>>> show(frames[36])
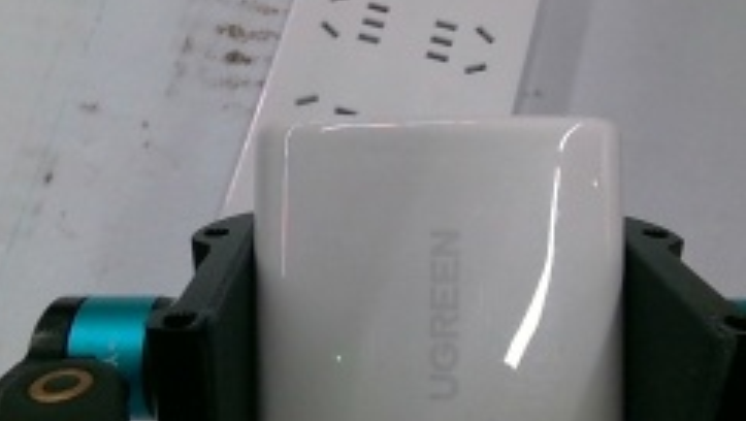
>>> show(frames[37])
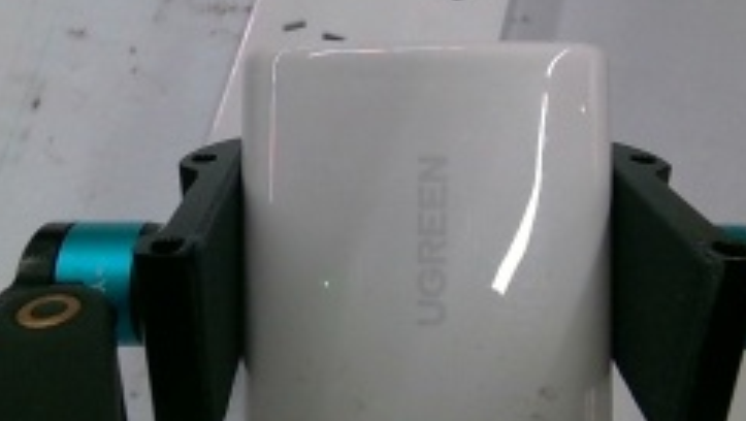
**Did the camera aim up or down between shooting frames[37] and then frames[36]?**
Up.

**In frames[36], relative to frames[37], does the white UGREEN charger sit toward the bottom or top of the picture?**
Bottom.

